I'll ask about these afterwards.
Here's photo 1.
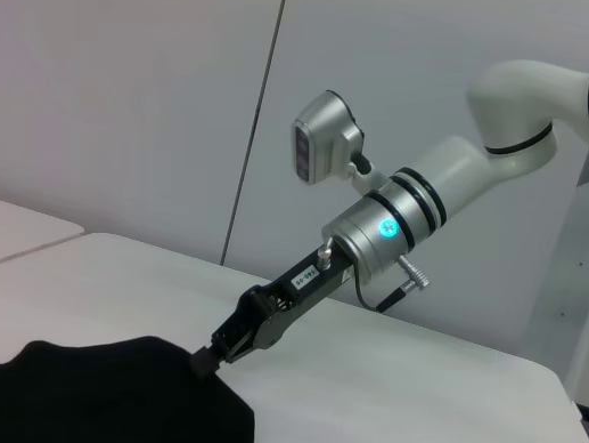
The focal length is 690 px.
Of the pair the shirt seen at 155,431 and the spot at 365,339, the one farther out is the spot at 365,339.
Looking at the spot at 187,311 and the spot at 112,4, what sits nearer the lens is the spot at 187,311.
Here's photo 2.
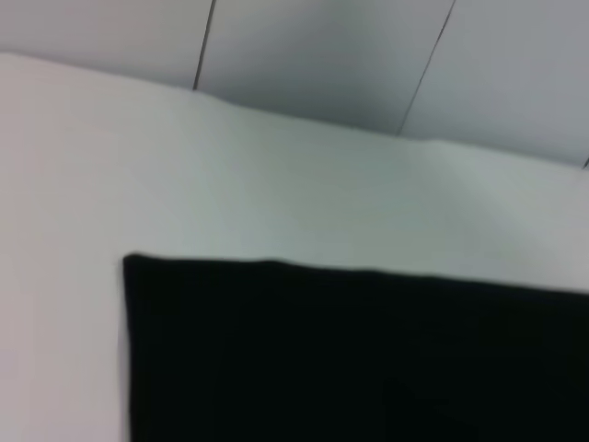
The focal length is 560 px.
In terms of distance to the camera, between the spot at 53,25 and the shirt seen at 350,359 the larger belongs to the spot at 53,25.
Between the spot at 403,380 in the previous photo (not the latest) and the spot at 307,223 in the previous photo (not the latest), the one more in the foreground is the spot at 403,380 in the previous photo (not the latest).
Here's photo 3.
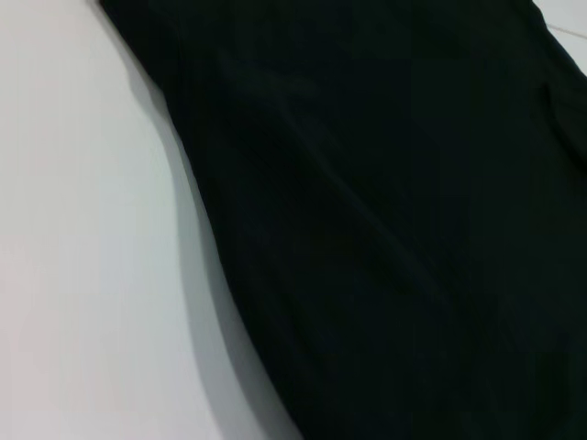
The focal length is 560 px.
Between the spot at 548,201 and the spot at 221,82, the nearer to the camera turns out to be the spot at 221,82.
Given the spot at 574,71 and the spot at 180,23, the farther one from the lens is the spot at 574,71.
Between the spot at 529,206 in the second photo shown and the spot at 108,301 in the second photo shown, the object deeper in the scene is the spot at 529,206 in the second photo shown.
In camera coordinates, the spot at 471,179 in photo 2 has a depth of 77.0cm.
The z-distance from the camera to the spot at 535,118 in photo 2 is 93.8cm.
